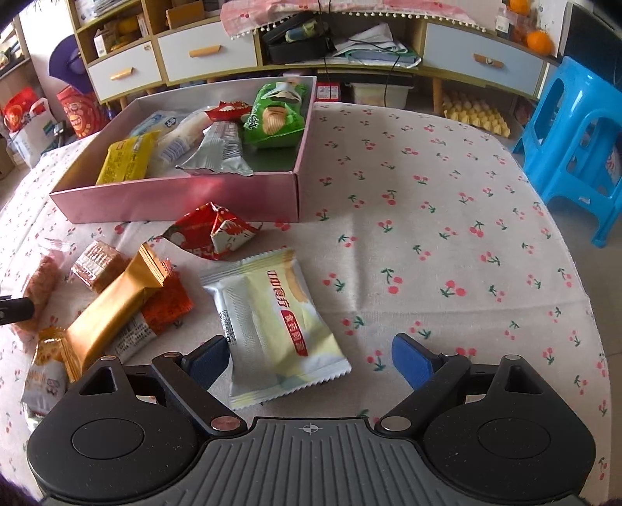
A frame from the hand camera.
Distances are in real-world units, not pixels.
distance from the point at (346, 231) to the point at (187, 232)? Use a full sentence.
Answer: The actual distance between the point at (346, 231) and the point at (187, 232) is close to 10.8 cm.
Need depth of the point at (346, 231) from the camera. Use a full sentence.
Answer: In this image, the depth of the point at (346, 231) is roughly 20.3 cm.
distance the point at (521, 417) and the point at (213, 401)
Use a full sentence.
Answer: The real-world distance between the point at (521, 417) and the point at (213, 401) is approximately 7.6 cm.
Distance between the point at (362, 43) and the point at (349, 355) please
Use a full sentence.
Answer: A straight line from the point at (362, 43) to the point at (349, 355) would be 97.5 cm long.
